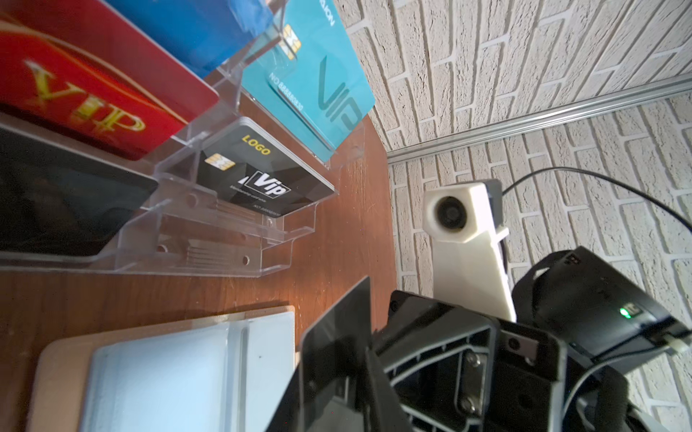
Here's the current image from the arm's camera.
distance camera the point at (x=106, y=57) 69 millimeters.
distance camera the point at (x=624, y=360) 163 millimeters.
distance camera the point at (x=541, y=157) 660 millimeters.
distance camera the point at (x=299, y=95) 135 millimeters.
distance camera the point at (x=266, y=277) 211 millimeters.
